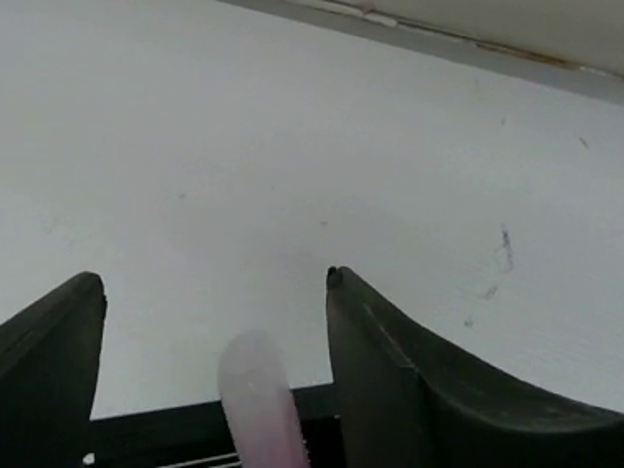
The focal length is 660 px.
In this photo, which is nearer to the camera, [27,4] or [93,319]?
[93,319]

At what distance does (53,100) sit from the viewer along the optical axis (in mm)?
431

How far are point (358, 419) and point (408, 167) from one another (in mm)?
282

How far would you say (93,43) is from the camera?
45.9 centimetres

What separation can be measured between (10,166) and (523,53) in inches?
13.43

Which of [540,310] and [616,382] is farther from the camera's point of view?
[540,310]

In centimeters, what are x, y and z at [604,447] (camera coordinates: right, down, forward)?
(1.8, 1.3, 4.4)

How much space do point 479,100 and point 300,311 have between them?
0.577 ft

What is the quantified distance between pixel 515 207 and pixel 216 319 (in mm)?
172

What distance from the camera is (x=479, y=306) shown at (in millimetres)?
337

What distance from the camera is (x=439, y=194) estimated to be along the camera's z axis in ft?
1.22

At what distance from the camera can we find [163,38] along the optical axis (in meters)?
0.46

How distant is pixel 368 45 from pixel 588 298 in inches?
8.30

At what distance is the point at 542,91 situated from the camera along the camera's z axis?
40.7 cm

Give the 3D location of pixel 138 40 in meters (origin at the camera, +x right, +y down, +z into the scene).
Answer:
(-0.125, -0.140, 0.457)

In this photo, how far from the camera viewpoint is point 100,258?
363 millimetres

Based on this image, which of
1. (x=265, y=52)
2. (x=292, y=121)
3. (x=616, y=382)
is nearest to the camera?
(x=616, y=382)

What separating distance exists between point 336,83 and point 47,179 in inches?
7.65

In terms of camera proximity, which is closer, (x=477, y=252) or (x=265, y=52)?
(x=477, y=252)

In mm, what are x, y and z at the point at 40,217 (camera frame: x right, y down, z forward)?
(-164, -10, 380)

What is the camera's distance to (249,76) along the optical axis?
43.0cm

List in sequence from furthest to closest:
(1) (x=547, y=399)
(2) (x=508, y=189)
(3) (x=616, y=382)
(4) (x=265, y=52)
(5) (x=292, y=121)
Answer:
(4) (x=265, y=52) → (5) (x=292, y=121) → (2) (x=508, y=189) → (3) (x=616, y=382) → (1) (x=547, y=399)

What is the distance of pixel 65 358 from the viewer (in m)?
0.11
